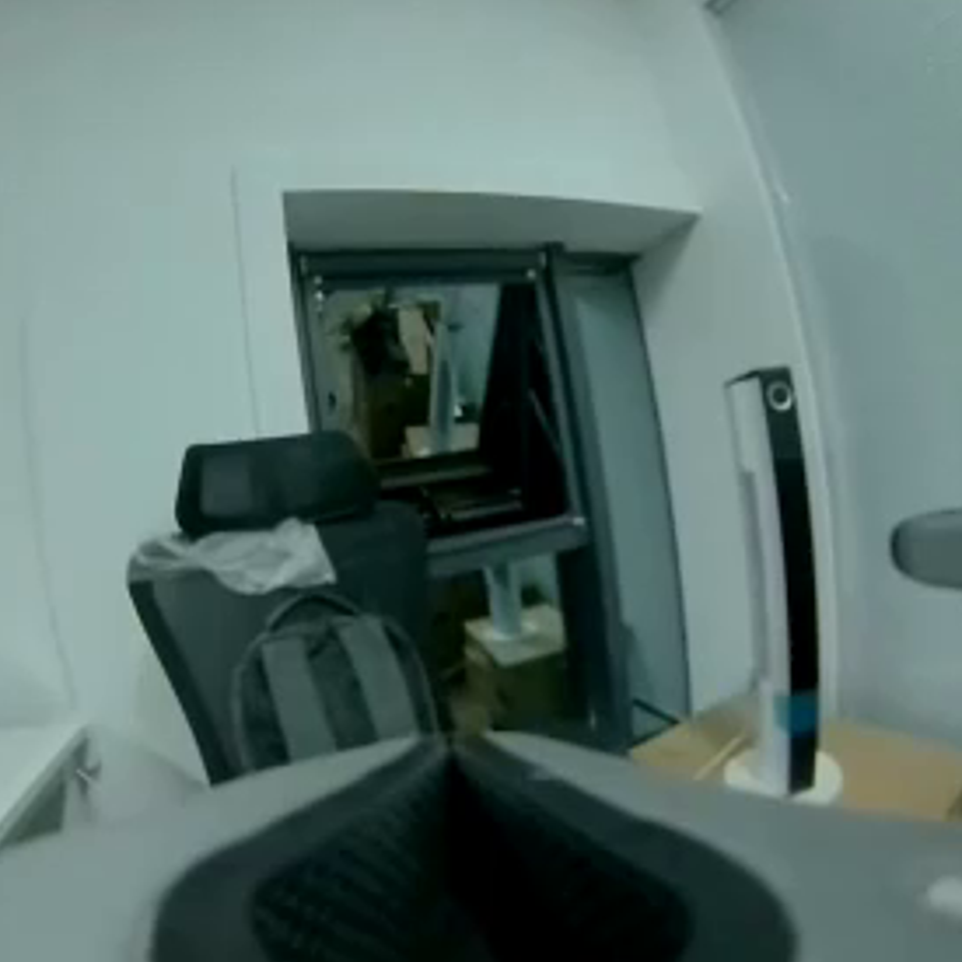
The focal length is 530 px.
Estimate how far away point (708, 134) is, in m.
1.207
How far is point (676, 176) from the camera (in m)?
1.308
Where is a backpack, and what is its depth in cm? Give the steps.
Pixel: (327, 676)
Edges: (232, 691), (414, 654)
Apparent size = sqrt((414 - 232)**2 + (691 - 654)**2) = 186 px
Actual size ~ 26.0 cm
Depth = focal length * actual size / apparent size = 530 * 26.0 / 186 = 74.1 cm
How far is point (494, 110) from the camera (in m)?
1.162
